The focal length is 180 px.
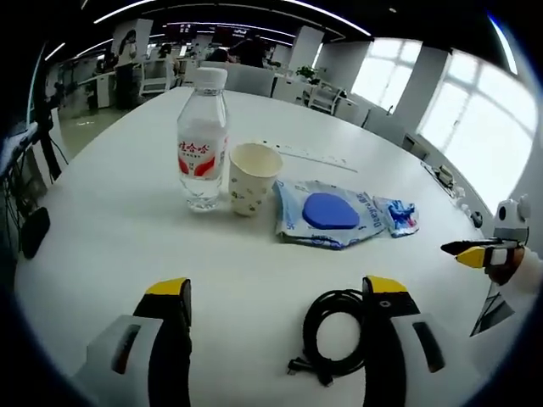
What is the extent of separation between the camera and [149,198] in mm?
213

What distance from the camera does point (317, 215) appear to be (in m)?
0.268

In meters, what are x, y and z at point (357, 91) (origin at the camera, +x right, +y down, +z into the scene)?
(1.931, -2.616, 3.383)

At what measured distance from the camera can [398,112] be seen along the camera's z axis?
89.83 inches

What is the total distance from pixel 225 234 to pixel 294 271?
9.7 centimetres

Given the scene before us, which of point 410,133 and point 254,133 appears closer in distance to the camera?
point 254,133

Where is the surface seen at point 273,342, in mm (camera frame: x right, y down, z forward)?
(-3, 139, 138)

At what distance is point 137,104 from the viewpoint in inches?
80.36

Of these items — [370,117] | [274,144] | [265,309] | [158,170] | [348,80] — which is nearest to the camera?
[265,309]

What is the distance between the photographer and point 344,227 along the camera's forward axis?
0.902 ft

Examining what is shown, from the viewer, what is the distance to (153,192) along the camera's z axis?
22.4 centimetres

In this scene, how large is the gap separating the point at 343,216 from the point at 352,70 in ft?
16.595

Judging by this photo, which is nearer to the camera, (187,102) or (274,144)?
(187,102)

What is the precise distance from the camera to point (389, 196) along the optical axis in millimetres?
424

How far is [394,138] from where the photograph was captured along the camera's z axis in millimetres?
1261

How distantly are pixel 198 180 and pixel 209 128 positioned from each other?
6.1cm

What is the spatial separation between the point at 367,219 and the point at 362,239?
0.161 feet

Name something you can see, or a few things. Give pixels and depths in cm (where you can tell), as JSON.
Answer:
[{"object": "blue disc", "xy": [327, 212], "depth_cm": 27.9}, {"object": "coiled black cable", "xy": [333, 332]}, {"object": "white round table", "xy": [119, 212]}, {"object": "spotted paper cup", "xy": [252, 178], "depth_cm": 18.7}, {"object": "capped water bottle", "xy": [202, 140]}, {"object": "blue flowered pack", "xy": [399, 214], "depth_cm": 32.7}]
